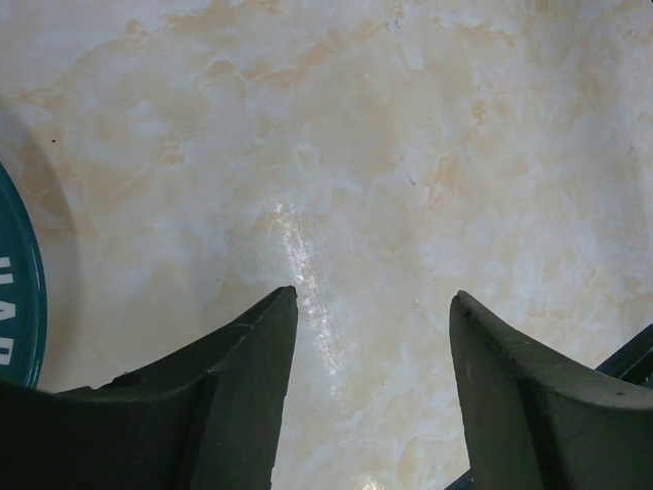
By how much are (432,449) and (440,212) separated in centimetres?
13.7

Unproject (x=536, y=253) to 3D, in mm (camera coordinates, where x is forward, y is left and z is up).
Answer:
(291, -145, -6)

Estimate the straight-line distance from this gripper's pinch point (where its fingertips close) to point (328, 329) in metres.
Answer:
0.08

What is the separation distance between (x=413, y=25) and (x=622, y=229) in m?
0.24

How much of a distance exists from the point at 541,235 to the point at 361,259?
0.15 metres

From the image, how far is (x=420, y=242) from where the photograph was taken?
247 millimetres

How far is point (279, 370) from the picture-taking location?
0.12 meters

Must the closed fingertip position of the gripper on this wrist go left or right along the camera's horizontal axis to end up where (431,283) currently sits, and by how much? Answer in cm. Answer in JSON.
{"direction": "right", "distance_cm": 4.6}

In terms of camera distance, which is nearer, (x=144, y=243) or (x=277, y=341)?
(x=277, y=341)

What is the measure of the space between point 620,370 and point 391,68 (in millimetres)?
305

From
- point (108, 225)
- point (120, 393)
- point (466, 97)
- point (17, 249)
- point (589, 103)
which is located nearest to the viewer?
point (120, 393)

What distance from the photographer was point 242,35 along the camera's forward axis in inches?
8.04

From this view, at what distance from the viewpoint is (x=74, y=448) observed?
0.05 m

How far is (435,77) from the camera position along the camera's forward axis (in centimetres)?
25.4

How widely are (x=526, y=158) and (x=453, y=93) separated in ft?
0.24

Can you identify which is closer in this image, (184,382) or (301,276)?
(184,382)

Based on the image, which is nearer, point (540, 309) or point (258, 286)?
point (258, 286)

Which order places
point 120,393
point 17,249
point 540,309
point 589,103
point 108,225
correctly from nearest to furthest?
point 120,393
point 17,249
point 108,225
point 540,309
point 589,103

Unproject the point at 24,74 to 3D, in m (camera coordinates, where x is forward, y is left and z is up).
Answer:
(0.169, 0.108, 0.062)

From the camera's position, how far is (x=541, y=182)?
29.5 centimetres

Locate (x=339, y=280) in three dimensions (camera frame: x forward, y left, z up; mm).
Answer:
(224, -7, -18)

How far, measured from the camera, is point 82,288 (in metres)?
0.17

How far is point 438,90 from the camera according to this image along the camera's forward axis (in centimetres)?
25.5

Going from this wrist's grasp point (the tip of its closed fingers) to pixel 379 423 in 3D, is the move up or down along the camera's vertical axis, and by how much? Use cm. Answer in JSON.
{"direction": "down", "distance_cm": 7.6}

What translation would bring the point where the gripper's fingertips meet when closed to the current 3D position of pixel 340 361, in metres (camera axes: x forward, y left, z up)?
(0.075, 0.007, -0.040)

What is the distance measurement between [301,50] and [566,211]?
220 mm

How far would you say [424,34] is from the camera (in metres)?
0.25
